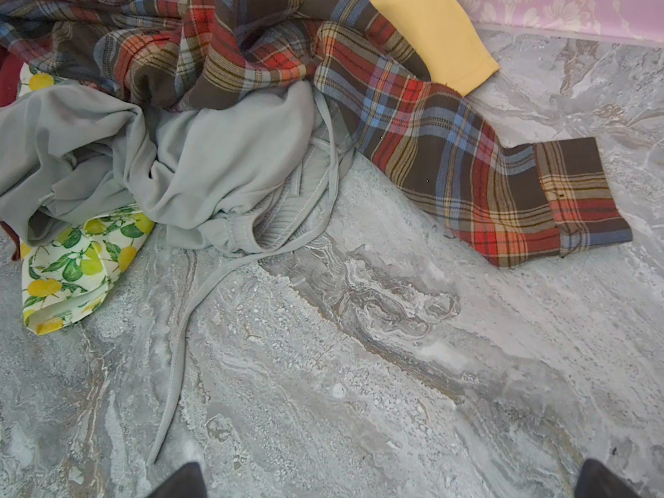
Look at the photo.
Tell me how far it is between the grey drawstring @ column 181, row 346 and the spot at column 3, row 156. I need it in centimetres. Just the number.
23.6
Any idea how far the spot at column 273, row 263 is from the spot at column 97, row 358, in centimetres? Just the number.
16.7
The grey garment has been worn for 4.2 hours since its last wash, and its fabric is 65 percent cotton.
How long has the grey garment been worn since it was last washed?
It has been worn for 4.2 hours since its last wash.
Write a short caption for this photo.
A heap of clothes and fabric lies on a grey marbled surface.
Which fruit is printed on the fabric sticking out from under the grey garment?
Lemons
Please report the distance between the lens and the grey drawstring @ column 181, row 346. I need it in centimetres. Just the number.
33.3
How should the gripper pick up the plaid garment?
Pinch a fold and lift gently
